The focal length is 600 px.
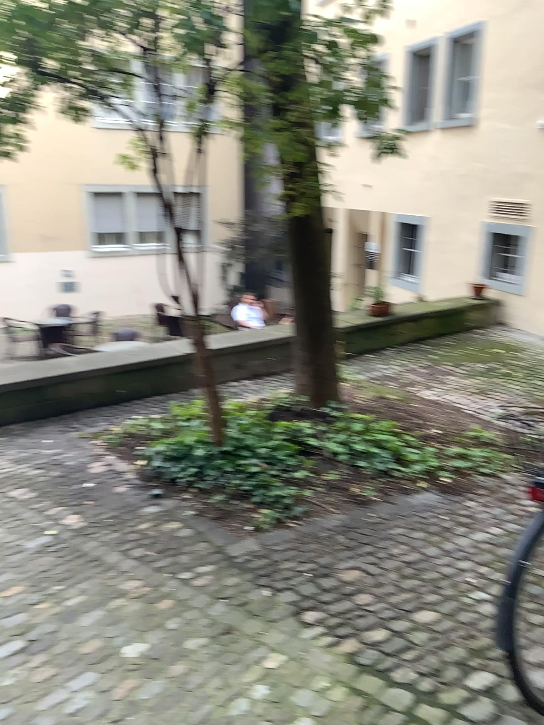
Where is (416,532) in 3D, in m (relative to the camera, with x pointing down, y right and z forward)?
(0.92, 0.75, 3.11)

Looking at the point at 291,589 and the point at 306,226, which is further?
the point at 306,226

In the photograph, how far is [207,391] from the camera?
389 centimetres

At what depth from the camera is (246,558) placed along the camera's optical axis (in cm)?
287

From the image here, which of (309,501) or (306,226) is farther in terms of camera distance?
(306,226)

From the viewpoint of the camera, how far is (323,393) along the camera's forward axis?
15.4 ft

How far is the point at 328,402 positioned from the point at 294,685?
2.80m

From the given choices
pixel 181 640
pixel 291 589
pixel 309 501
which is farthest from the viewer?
pixel 309 501

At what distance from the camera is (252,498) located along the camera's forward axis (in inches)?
137

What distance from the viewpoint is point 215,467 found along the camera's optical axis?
3.74 metres

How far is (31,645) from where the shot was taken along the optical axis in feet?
7.46

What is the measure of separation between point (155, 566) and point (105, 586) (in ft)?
0.82

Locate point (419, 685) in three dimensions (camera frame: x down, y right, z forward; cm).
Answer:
(110, 49, 201)

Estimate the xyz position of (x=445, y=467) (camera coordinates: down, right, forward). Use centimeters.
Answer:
(73, 113, 392)

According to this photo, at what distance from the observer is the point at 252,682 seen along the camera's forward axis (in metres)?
2.05

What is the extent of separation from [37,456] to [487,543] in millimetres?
3066

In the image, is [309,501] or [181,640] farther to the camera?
[309,501]

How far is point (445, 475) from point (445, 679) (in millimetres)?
1879

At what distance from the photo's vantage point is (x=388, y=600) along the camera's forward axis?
250 cm

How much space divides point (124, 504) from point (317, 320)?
1876 millimetres

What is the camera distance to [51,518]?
335cm

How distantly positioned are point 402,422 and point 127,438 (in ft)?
6.82

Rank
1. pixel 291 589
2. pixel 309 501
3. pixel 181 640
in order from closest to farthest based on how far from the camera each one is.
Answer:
pixel 181 640, pixel 291 589, pixel 309 501
